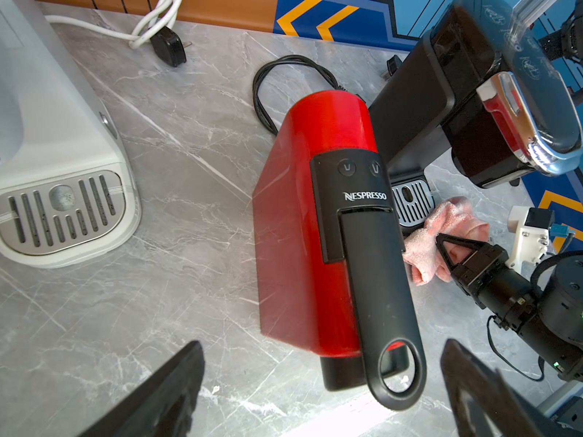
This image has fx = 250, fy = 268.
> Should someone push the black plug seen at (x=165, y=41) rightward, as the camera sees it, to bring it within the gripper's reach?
Yes
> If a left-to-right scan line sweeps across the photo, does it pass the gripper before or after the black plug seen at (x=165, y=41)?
After
